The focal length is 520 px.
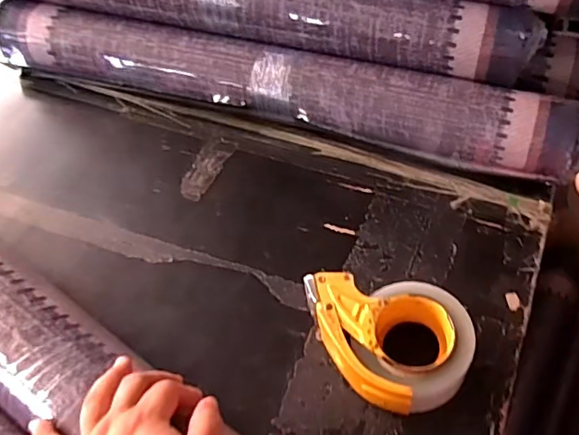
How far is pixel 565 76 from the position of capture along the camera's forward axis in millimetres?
645

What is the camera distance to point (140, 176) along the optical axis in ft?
2.369

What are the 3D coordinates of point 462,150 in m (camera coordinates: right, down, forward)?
(0.215, -0.083, 0.621)

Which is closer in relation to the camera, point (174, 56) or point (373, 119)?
point (373, 119)

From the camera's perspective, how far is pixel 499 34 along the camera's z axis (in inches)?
23.10

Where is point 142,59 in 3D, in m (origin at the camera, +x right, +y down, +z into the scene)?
(-0.180, -0.202, 0.758)

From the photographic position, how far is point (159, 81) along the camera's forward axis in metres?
0.765

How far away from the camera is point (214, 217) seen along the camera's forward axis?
0.659 metres

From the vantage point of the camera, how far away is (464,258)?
56.5 centimetres

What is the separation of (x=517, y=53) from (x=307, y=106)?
267 millimetres

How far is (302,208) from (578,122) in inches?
13.46

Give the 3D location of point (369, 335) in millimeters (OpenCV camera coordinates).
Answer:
(75, 110, 470)

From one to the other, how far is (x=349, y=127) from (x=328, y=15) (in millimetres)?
133

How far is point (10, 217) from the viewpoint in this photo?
705mm

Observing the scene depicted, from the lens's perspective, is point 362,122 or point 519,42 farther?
point 362,122

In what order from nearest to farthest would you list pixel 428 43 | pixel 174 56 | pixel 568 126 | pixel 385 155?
pixel 568 126, pixel 428 43, pixel 385 155, pixel 174 56

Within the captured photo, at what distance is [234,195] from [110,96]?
0.878 feet

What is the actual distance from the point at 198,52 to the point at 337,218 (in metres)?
0.292

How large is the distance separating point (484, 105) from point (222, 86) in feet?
1.105

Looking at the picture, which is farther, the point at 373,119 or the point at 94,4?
the point at 94,4

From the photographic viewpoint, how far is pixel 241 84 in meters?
0.709

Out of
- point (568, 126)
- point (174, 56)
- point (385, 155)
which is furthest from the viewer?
point (174, 56)

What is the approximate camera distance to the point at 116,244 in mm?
655
